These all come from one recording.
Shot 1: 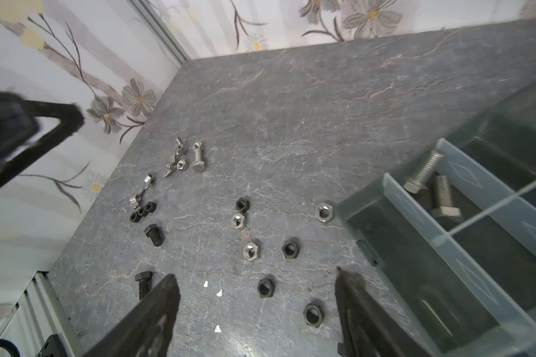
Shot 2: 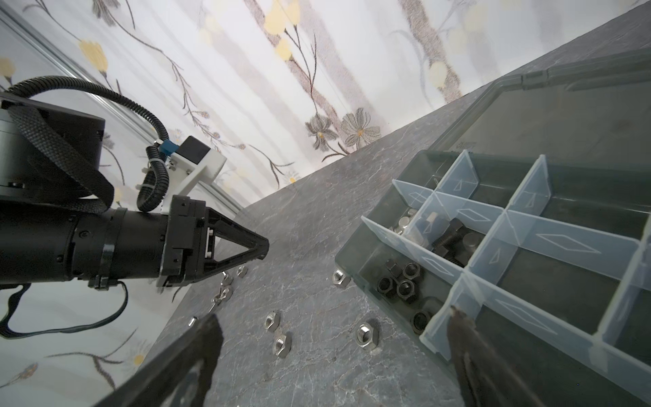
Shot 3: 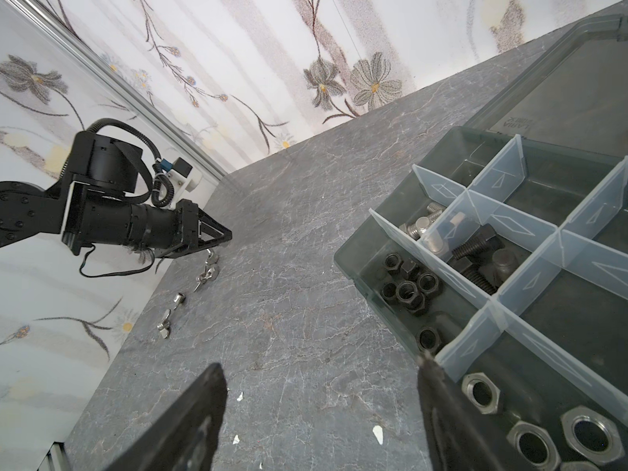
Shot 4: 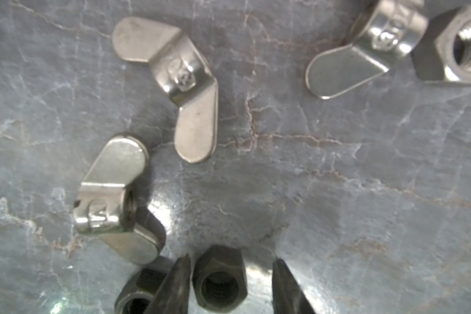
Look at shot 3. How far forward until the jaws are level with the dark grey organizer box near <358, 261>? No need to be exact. 20 centimetres.
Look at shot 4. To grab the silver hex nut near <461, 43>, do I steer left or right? Right.
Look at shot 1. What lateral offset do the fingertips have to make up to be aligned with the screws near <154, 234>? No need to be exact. Left 20 centimetres.
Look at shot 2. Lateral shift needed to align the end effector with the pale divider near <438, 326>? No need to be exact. Right 8 centimetres.
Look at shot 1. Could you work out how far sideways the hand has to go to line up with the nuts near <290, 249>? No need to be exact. Right 5 centimetres.
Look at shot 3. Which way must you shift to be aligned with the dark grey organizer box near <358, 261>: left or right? Right.
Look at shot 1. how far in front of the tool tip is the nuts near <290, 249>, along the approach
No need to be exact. 15 centimetres.
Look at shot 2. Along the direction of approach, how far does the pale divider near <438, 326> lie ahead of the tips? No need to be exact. 5 centimetres.
